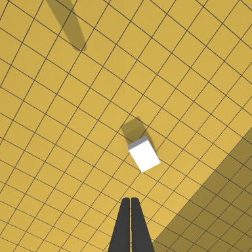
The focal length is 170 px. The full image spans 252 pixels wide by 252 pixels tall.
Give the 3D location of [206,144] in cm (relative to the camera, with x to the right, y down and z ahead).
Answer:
(10.8, 2.5, 22.1)

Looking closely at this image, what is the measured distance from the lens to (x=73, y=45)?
190 mm

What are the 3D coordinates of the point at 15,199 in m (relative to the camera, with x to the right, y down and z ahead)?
(-0.153, 0.102, 0.238)

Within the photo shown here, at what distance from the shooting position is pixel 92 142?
8.59 inches

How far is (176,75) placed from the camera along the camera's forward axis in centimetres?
19.9

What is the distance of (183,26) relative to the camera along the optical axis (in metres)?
0.186

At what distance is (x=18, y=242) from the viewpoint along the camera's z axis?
256mm

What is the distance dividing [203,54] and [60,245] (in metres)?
0.334

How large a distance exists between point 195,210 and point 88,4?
301 mm

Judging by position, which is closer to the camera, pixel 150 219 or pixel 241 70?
pixel 241 70

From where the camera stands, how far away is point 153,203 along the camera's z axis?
243mm

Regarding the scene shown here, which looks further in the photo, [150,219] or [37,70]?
[150,219]

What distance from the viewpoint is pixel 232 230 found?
256mm

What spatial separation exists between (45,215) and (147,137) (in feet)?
0.612

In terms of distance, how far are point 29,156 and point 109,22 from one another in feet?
0.630

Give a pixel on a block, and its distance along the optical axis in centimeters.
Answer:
(144, 153), 20.3 centimeters

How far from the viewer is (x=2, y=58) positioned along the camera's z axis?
19.3cm
